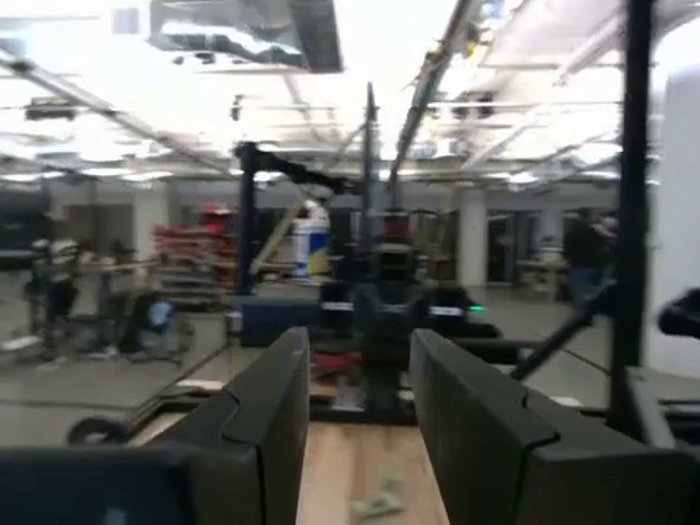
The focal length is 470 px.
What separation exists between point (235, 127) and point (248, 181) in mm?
3441

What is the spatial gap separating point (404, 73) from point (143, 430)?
3.642 meters

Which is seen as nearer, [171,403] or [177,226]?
[171,403]

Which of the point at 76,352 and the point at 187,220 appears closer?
the point at 76,352

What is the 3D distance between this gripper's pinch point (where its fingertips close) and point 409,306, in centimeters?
63.2

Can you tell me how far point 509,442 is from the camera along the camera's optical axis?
0.208ft

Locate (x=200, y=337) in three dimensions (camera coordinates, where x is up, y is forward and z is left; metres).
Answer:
(-0.563, 3.474, 1.127)

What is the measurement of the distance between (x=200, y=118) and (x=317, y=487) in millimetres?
4449

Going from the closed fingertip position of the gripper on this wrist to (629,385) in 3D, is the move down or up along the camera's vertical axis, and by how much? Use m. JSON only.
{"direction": "down", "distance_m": 0.162}

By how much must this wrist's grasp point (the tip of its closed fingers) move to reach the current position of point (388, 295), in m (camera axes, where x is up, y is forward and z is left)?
(-0.030, 0.620, -0.055)

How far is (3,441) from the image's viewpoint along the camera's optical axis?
193.1cm

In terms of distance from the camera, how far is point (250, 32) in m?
3.243

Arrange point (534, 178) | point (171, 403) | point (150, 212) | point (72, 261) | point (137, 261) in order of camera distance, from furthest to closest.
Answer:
point (534, 178) → point (150, 212) → point (137, 261) → point (72, 261) → point (171, 403)

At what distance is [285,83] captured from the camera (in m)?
4.090

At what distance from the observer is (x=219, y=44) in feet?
10.667

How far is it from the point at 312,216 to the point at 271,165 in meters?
0.259

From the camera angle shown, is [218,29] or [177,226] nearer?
[218,29]

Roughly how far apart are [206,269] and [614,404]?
11.306 feet

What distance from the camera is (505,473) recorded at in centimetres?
6.5

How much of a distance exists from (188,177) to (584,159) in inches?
142.41

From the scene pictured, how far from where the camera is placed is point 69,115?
3.929 meters

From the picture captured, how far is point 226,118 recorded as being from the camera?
430.9 centimetres

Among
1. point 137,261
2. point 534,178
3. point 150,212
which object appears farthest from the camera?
point 534,178

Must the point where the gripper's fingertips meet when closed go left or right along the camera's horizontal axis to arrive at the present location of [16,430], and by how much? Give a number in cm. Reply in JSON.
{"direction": "left", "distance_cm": 151.6}

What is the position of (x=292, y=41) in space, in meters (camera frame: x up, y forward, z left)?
(1.551, 3.295, 0.410)

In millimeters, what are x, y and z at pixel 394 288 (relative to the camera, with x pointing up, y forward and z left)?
(-39, 731, -66)

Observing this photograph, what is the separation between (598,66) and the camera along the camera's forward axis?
384.5 cm
